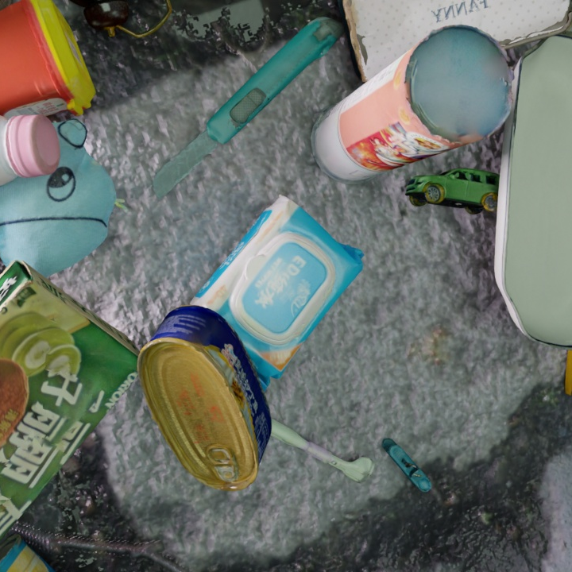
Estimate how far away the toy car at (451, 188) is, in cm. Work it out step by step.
Edge pixels: (407, 183), (497, 195)
Actual size ≈ 7.8 cm
Apparent size = √((497 - 407)² + (195 - 183)²) = 91 px
Focal length ≈ 730 px
Distance from the camera = focal length × actual size / apparent size = 730 × 7.8 / 91 = 62.6 cm
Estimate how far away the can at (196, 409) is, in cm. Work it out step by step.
Edge pixels: (165, 316), (250, 484)
Actual size ≈ 14.3 cm
Apparent size = √((250 - 165)² + (484 - 316)²) = 188 px
Distance from the camera = focal length × actual size / apparent size = 730 × 14.3 / 188 = 55.5 cm
